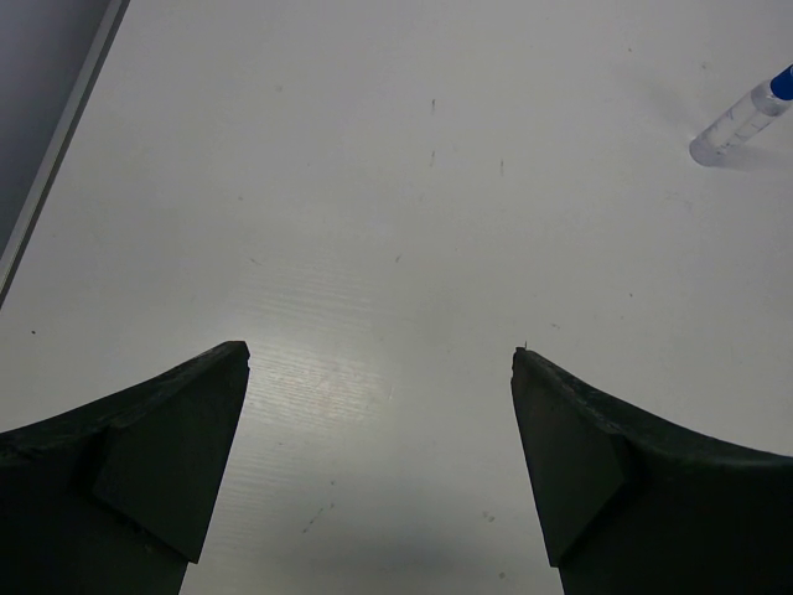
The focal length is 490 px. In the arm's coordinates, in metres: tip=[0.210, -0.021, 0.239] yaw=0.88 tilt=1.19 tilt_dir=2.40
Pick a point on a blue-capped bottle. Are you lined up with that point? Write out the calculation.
Blue-capped bottle: at (770, 99)
Spot straight below the gripper: (349, 416)
Gap right in the picture ≈ 0.324 m
Gap up in the picture ≈ 0.247 m
Picture right, in the arm's axes = (cos(yaw), sin(yaw)) = (cos(0.88), sin(0.88)) = (0.637, 0.771)
Picture up, in the arm's axes = (-sin(yaw), cos(yaw)) = (-0.771, 0.637)
Move = gap right × picture right + gap up × picture up = 0.324 × (0.637, 0.771) + 0.247 × (-0.771, 0.637) = (0.016, 0.407) m
Target = tip + move = (0.210, -0.021) + (0.016, 0.407) = (0.226, 0.386) m
Length of the move = √(0.016² + 0.407²) = 0.407 m
Lined up (within 0.02 m)? 0.407 ≥ 0.02, so no
